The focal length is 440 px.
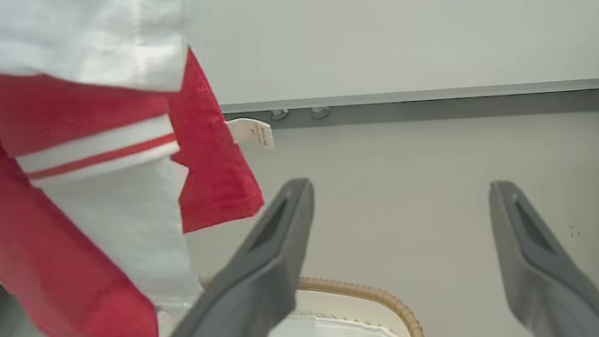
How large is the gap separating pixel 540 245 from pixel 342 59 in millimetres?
687

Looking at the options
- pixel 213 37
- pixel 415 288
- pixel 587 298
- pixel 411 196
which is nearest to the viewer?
pixel 587 298

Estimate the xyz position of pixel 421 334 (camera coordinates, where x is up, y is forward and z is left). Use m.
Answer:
(-0.142, 0.368, -0.103)

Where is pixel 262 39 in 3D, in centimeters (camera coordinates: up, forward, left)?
(21.5, 75.5, 5.9)

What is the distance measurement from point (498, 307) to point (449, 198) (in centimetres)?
19.0

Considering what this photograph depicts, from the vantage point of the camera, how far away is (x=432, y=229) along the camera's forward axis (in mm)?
619

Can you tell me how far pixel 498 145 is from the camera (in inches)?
27.30

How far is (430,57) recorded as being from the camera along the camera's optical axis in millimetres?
688

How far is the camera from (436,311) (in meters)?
0.529

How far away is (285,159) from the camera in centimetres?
83.8

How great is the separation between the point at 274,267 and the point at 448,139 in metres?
0.712

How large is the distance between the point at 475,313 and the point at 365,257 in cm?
17.0

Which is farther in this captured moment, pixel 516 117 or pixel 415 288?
pixel 516 117

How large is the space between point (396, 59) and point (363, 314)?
1.430ft

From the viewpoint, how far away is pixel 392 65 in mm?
717

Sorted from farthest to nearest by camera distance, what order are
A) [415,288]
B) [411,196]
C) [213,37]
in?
[213,37] → [411,196] → [415,288]

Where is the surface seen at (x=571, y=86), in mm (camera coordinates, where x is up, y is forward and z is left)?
(133, 647, -436)

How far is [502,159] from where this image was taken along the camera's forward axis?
0.670 m

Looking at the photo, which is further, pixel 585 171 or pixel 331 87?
pixel 331 87

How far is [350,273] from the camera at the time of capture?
0.609 m

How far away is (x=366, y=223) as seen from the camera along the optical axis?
26.25 inches

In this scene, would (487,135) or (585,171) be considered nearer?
(585,171)

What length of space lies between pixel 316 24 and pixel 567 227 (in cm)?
48.2
